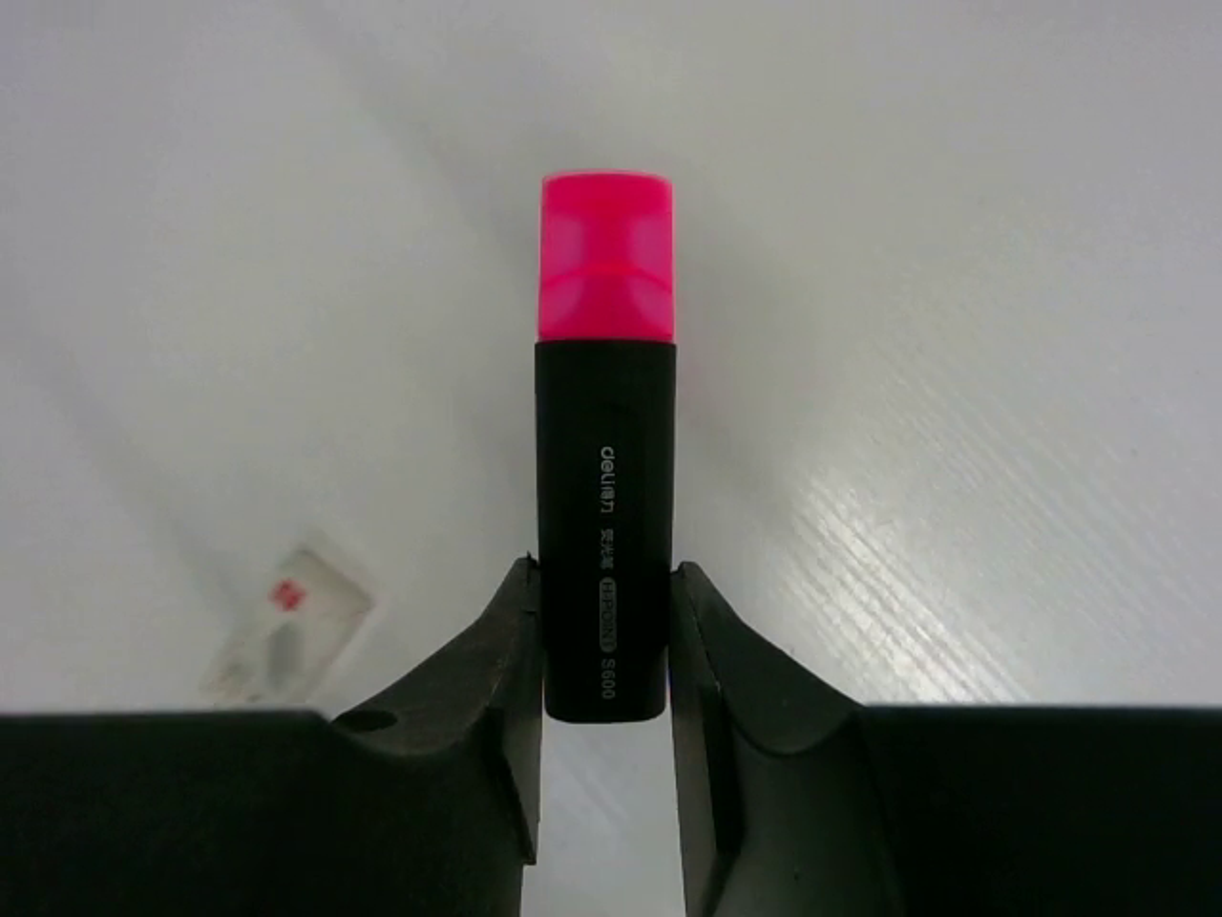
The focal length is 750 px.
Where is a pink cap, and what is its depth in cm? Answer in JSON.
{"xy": [608, 234], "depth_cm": 13.9}
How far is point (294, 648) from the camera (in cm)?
23.8
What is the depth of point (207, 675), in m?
0.242
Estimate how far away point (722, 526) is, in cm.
23.0
